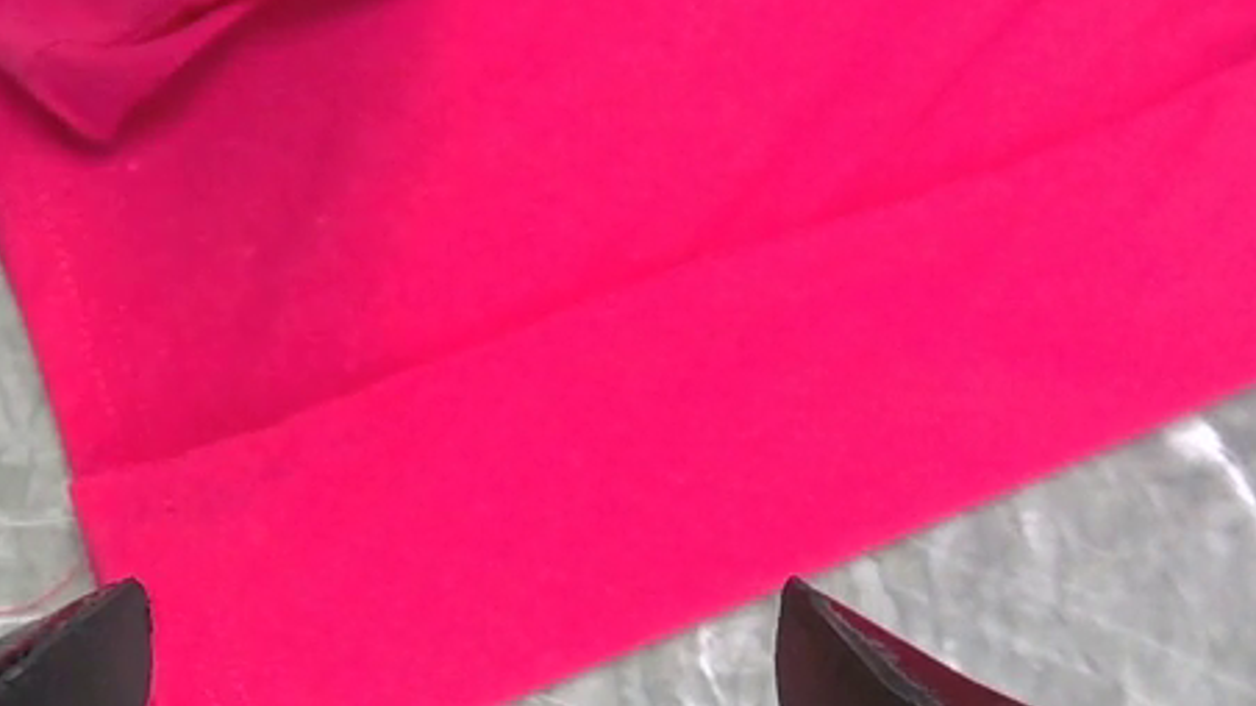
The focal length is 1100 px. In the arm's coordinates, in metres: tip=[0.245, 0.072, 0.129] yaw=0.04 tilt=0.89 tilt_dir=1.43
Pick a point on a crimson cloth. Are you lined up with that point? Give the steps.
Crimson cloth: at (548, 232)
Spot straight below the gripper: (375, 553)
Error right in the image ≈ 0.043 m
Error up in the image ≈ 0.080 m
Image right, in the arm's axes = (cos(yaw), sin(yaw)) = (cos(0.04), sin(0.04)) = (0.999, 0.040)
Image up, in the arm's axes = (-sin(yaw), cos(yaw)) = (-0.040, 0.999)
Move = error right * image right + error up * image up = 0.043 * (0.999, 0.040) + 0.080 * (-0.040, 0.999) = (0.040, 0.082) m
New position = tip + move = (0.245, 0.072) + (0.040, 0.082) = (0.285, 0.154) m
Length of the move = sqrt(0.040^2 + 0.082^2) = 0.091 m
Lined up (within 0.02 m)? 0.091 >= 0.02, so no
